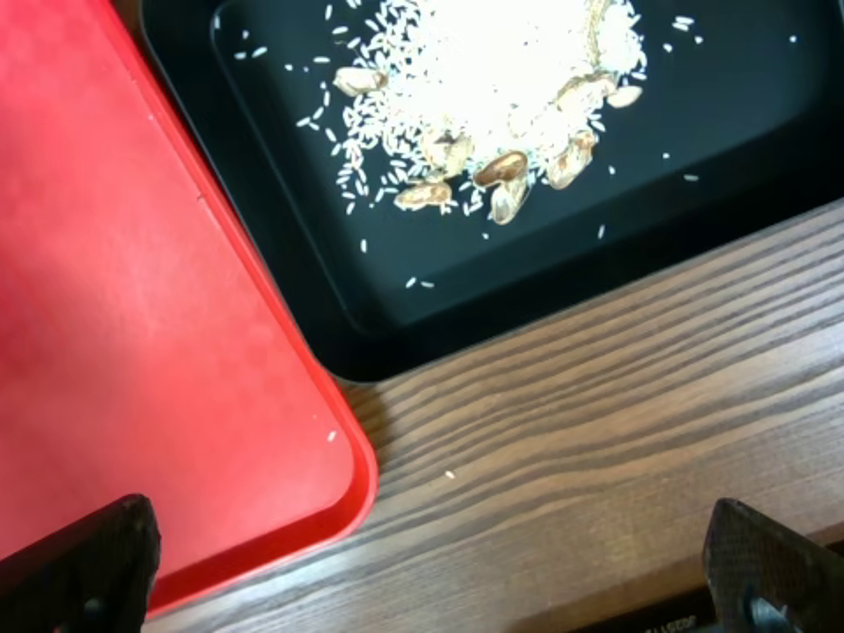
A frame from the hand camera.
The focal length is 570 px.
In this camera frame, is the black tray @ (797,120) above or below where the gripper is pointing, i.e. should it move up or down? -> up
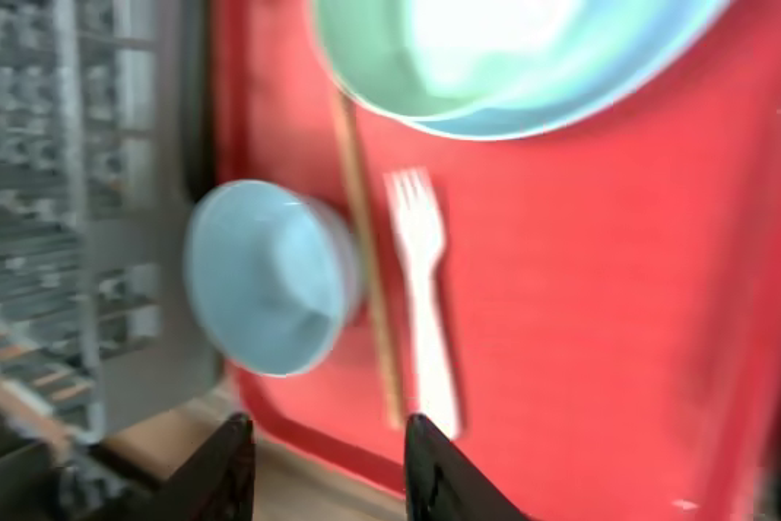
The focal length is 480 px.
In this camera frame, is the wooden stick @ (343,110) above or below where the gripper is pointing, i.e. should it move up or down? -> up
